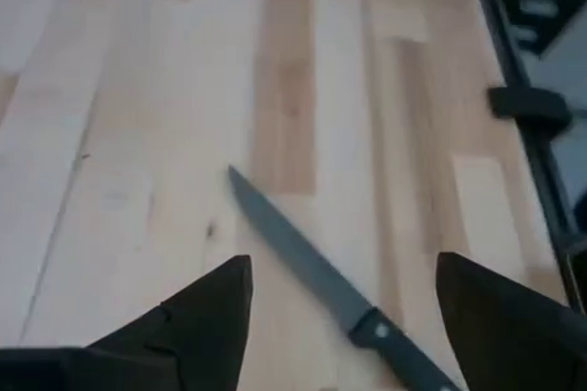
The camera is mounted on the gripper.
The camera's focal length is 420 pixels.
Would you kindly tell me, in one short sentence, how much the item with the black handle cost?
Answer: I can't tell its price from the photo.
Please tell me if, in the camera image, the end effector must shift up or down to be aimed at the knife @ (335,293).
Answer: Down, toward the knife @ (335,293).
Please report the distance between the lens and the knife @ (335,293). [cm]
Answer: Around 21.8 centimetres.
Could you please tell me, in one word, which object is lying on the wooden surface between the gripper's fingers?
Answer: Knife
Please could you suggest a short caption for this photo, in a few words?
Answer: Knife on a pale wooden surface
